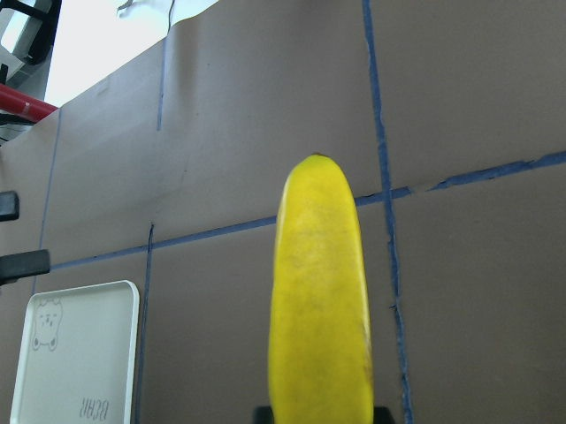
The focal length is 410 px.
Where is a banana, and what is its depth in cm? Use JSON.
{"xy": [321, 374], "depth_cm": 12.1}
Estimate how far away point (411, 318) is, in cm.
38.0
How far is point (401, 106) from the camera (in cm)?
43.6
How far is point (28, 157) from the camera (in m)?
1.057
